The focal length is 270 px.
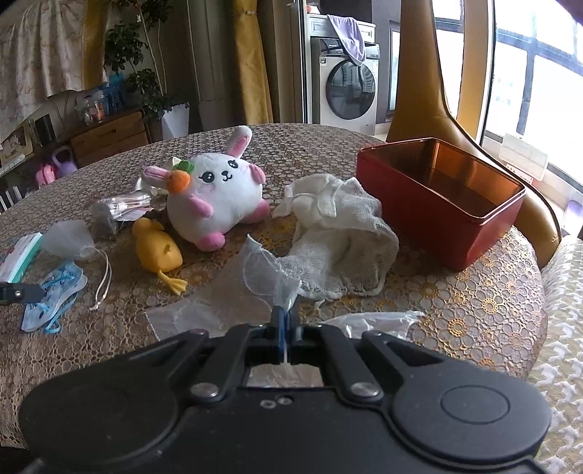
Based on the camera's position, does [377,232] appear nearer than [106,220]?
Yes

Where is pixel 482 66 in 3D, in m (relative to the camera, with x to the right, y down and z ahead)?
(0.620, -0.579, 0.535)

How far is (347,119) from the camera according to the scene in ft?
5.788

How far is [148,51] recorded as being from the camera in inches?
48.14

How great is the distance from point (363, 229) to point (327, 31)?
69.23 inches

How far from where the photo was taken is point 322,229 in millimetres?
243

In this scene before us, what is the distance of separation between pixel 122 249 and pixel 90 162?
5.066 ft

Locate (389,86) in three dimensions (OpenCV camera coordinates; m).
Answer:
(0.864, -1.362, 1.860)

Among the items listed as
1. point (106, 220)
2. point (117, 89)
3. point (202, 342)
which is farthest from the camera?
point (117, 89)

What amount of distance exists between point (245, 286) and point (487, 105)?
38.61 inches

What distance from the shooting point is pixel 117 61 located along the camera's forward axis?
113.7cm

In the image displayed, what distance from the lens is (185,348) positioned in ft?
0.268

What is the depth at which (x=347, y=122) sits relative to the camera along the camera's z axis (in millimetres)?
1778

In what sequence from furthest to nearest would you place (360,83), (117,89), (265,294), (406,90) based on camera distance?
(360,83) → (117,89) → (406,90) → (265,294)

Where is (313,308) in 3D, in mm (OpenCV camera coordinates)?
(22, 47, 211)

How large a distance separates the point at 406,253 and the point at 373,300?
73 mm

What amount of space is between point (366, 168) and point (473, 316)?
200 mm

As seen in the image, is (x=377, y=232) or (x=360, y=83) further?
(x=360, y=83)

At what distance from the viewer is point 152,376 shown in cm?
6.3

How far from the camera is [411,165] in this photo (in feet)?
1.199

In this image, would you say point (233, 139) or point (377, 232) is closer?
point (377, 232)

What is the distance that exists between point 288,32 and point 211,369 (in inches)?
66.81

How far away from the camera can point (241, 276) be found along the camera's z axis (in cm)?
18.2
